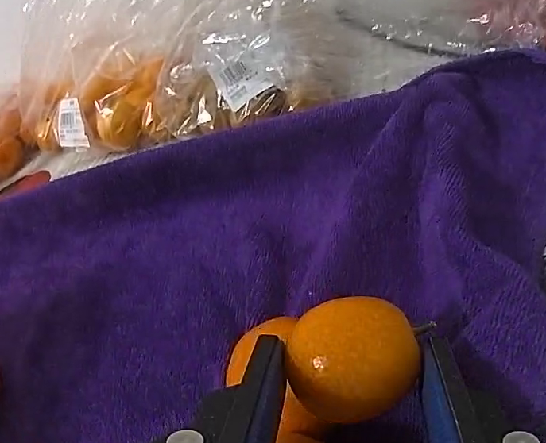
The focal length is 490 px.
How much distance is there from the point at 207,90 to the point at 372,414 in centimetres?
22.5

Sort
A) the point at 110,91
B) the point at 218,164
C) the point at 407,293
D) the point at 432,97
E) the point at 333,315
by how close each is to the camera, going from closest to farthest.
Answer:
the point at 333,315 < the point at 407,293 < the point at 432,97 < the point at 218,164 < the point at 110,91

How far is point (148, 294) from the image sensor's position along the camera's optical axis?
0.224 metres

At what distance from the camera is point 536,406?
9.0 cm

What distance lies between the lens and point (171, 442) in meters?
0.080

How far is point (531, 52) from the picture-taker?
0.173m

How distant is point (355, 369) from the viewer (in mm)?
104

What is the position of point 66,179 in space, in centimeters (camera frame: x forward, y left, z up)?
(26.8, 12.2, 2.5)

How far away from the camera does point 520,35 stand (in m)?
0.195

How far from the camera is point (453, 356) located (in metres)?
0.103

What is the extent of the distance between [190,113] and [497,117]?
0.179 meters

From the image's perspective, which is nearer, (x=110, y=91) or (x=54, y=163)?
(x=110, y=91)

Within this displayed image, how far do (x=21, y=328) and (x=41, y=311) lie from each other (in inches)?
0.65

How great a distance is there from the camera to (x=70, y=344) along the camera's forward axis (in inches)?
8.78

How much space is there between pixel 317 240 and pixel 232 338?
0.051 meters

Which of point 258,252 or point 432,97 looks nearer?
point 432,97

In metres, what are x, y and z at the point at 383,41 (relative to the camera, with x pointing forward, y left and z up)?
(0.233, -0.054, 0.092)

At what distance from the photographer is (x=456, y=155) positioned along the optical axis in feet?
0.539

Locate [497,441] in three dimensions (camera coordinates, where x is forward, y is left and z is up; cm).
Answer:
(7.6, -3.9, -4.0)

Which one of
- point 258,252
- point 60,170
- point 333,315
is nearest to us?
point 333,315

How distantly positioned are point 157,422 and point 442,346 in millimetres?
118

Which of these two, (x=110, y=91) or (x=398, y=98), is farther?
(x=110, y=91)

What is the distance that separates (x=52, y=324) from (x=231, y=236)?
0.111 m
